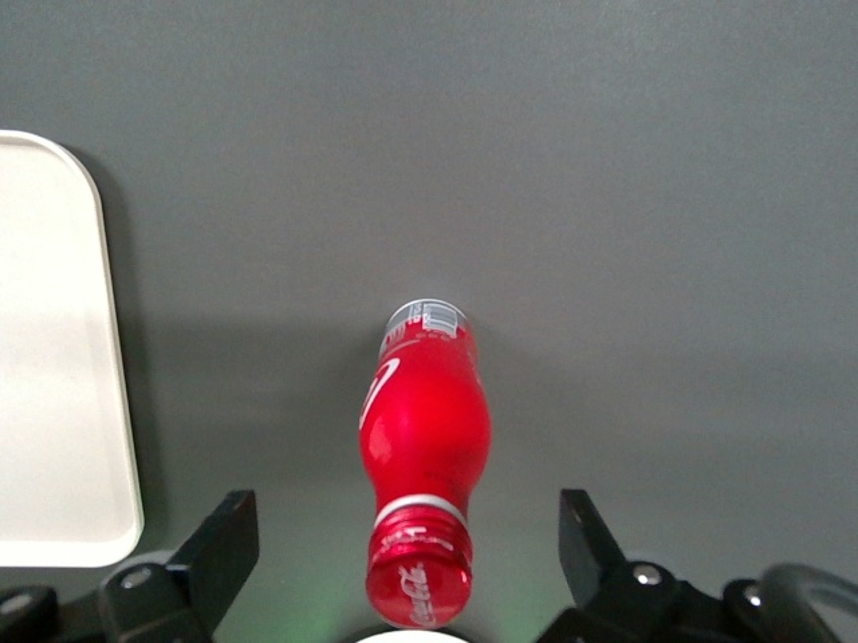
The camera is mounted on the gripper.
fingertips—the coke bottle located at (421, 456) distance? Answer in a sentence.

The gap is 14 mm.

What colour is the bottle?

The bottle is red.

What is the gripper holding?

Nothing, the jaws are open

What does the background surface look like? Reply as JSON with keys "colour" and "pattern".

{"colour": "grey", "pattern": "plain"}

